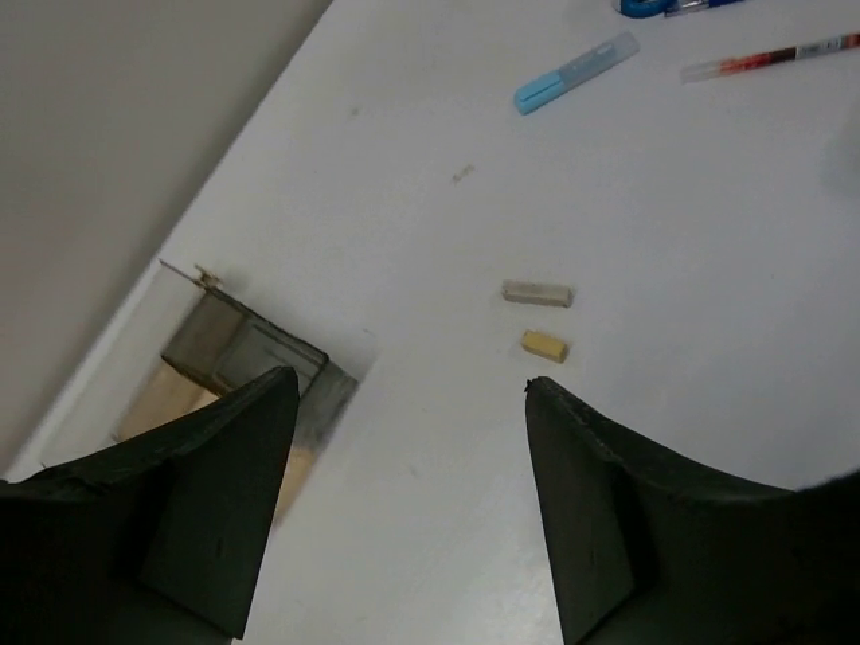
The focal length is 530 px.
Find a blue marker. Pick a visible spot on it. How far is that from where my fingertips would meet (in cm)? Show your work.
Where the fingertips would meet: pixel (408, 386), depth ≈ 14.9 cm
Blue marker: pixel (616, 50), depth ≈ 48.0 cm
Ahead = object depth − fingertip depth = 48.0 − 14.9 = 33.1 cm
Right of the fingertips ≈ 17.7 cm
Down from the fingertips ≈ -27.1 cm
Distance = √(ahead² + right² + down²) = √(33.1² + 17.7² + (-27.1)²) = 46.3 cm
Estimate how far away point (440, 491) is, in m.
0.413
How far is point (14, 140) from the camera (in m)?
0.484
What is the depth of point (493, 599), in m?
0.374
